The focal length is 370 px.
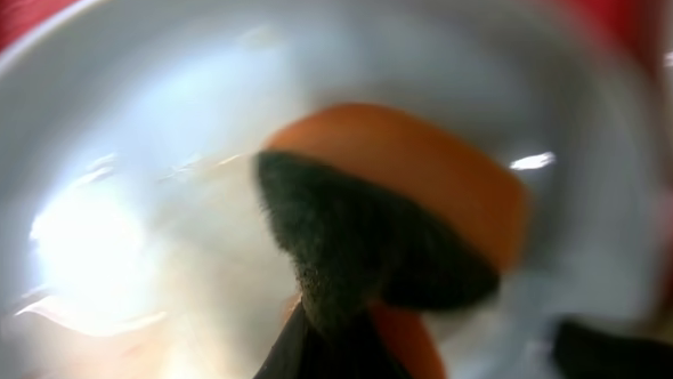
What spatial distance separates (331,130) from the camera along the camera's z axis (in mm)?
98

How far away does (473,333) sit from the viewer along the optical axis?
130mm

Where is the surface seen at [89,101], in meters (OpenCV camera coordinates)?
(-0.058, -0.021, 0.085)

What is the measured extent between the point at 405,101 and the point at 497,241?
5.5 centimetres

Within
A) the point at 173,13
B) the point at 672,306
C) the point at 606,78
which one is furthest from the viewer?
the point at 672,306

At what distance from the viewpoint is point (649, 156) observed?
0.375 feet

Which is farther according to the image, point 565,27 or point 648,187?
point 648,187

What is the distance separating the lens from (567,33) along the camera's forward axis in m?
0.095

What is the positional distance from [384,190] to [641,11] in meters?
0.081

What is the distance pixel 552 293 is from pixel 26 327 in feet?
0.542

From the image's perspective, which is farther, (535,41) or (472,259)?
(472,259)

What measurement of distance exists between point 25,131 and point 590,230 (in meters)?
0.163

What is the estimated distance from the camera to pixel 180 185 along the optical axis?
0.100 metres

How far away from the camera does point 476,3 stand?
0.088 m

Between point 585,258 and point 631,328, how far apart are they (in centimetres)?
4.5

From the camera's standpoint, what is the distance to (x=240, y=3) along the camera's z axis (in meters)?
0.081

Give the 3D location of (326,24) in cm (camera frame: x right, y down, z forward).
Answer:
(-0.2, -3.9, 8.8)

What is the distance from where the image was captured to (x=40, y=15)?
0.241 ft

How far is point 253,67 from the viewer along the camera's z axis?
3.57 inches

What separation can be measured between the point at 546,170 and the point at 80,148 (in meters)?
0.128

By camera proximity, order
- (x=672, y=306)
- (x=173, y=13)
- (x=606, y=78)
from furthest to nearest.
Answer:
(x=672, y=306), (x=606, y=78), (x=173, y=13)

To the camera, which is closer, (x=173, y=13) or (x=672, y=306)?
(x=173, y=13)

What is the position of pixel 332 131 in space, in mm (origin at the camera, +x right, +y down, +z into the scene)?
(-1, -15, 98)
